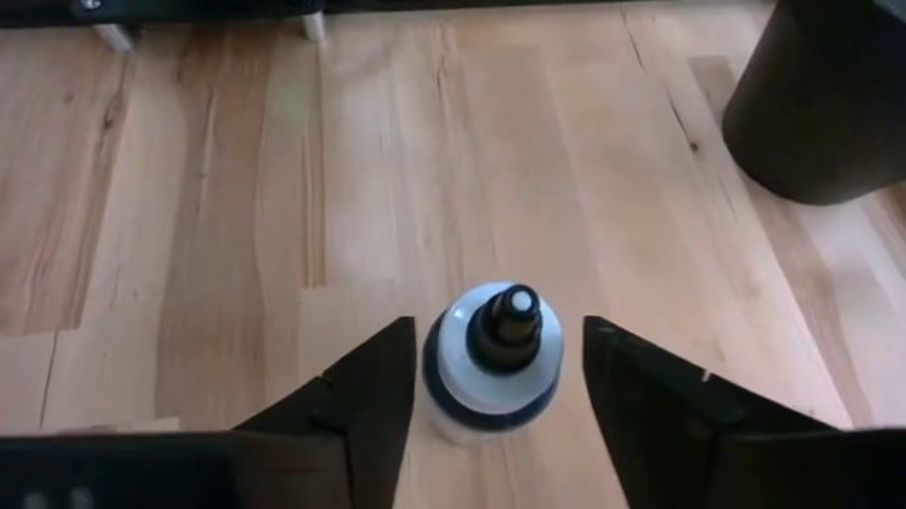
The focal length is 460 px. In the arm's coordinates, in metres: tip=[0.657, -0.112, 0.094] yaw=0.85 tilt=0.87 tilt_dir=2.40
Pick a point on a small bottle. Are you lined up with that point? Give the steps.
Small bottle: pixel (499, 371)
Going straight down, the gripper lands at: (505, 334)
Error right in the image ≈ -0.004 m
Error up in the image ≈ -0.013 m
Image right, in the arm's axes = (cos(yaw), sin(yaw)) = (cos(0.85), sin(0.85)) = (0.660, 0.751)
Image up, in the arm's axes = (-sin(yaw), cos(yaw)) = (-0.751, 0.660)
Move = error right * image right + error up * image up = -0.004 * (0.660, 0.751) + (-0.013) * (-0.751, 0.660) = (0.007, -0.012) m
Goal = tip + move = (0.657, -0.112) + (0.007, -0.012) = (0.664, -0.124) m
Length of the move = sqrt(0.007^2 + (-0.012)^2) = 0.014 m
Lined up (within 0.02 m)? 0.014 < 0.02, so yes
